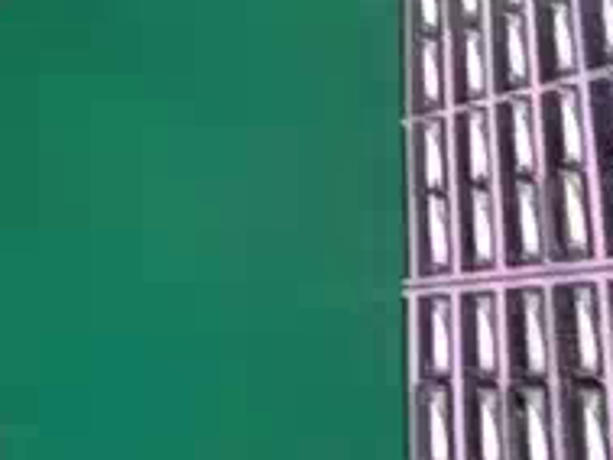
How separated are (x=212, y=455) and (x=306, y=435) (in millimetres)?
95

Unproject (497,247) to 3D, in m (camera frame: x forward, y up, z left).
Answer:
(0.605, -0.015, -0.165)

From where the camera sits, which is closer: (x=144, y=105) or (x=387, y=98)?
(x=144, y=105)

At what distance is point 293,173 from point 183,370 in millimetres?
186

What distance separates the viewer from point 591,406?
0.527 metres

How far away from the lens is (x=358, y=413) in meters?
0.570

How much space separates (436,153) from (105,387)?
39.0 centimetres

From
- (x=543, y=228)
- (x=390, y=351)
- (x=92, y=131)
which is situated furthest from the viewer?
(x=390, y=351)

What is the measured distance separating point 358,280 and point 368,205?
72mm

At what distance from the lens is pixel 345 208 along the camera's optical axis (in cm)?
59.9

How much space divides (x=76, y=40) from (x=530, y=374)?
41.5 centimetres

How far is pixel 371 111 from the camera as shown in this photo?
65.2 centimetres

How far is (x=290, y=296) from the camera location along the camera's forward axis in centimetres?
52.5

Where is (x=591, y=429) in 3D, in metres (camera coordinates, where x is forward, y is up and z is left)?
(0.525, -0.150, -0.214)

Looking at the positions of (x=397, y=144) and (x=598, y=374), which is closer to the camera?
(x=598, y=374)

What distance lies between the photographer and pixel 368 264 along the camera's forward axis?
2.017ft

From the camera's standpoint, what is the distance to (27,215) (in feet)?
1.181

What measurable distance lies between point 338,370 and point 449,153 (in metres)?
0.232

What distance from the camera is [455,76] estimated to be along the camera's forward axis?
2.177 ft

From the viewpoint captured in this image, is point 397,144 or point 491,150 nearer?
point 491,150

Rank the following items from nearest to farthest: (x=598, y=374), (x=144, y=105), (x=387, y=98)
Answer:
(x=144, y=105), (x=598, y=374), (x=387, y=98)

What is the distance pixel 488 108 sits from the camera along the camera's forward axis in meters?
0.636

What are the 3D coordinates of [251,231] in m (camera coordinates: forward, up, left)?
(0.499, -0.001, 0.039)
